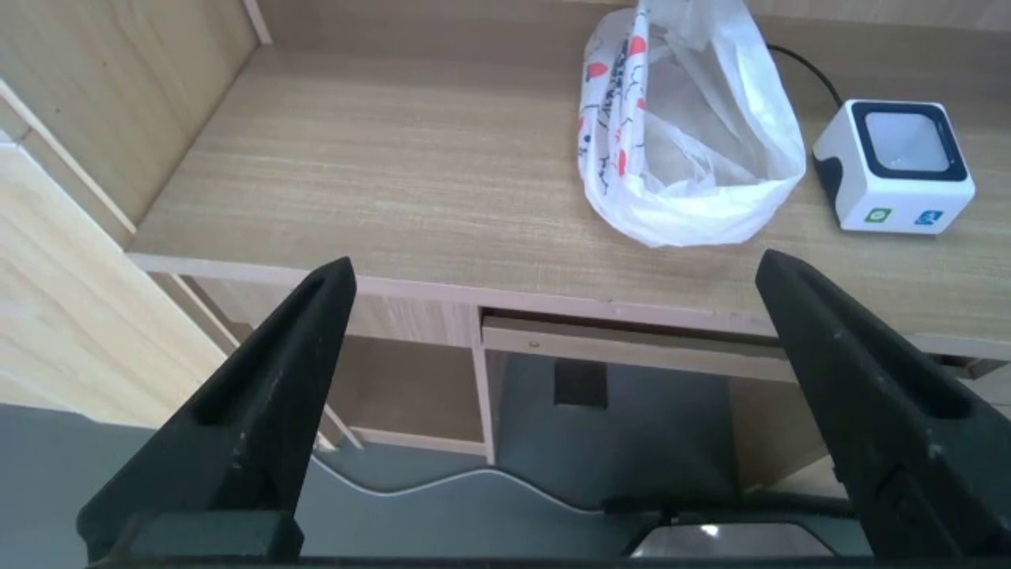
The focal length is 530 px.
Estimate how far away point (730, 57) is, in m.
0.496
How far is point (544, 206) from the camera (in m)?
0.496
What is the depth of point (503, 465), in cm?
106.7
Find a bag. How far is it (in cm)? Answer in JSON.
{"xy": [680, 128], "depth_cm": 54.5}
